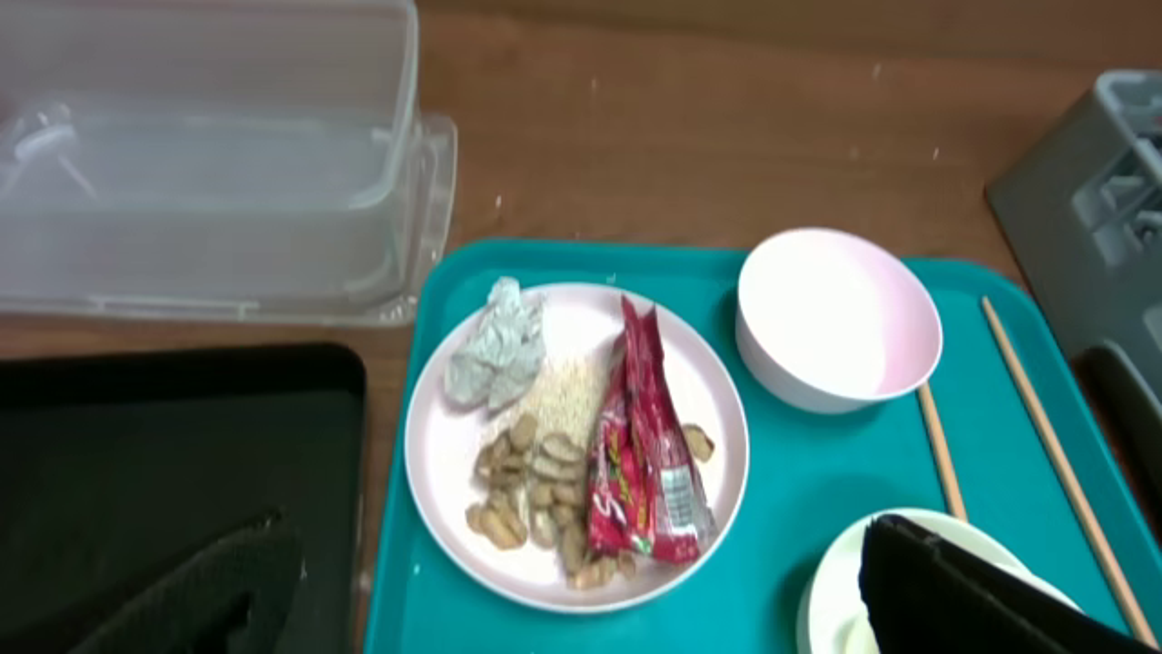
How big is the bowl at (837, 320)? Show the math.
Real size ≈ 12.1 cm
Edges: (736, 321), (939, 321)
Size in the image = 939 - 736 = 203 px
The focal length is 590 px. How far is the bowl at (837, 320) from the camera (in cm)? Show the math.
Depth = focal length × real size / size in the image = 590 × 12.1 / 203 = 35.2 cm
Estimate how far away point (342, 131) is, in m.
0.451
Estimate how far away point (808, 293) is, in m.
0.392
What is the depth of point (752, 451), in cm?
34.1
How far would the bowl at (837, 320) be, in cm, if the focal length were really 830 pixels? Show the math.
Depth = focal length × real size / size in the image = 830 × 12.1 / 203 = 49.5 cm
